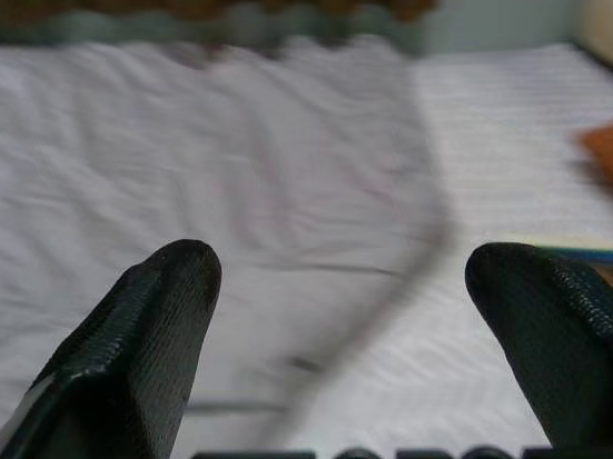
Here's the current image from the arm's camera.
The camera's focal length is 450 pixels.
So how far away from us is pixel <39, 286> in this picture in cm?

46.7

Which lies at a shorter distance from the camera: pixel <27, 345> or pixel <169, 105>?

pixel <27, 345>

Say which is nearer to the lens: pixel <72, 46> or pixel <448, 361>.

pixel <448, 361>

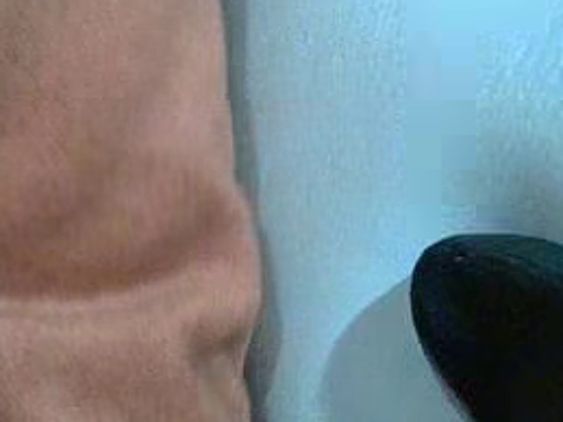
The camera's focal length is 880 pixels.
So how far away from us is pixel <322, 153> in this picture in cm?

13.8

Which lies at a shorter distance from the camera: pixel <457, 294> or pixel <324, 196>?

pixel <457, 294>

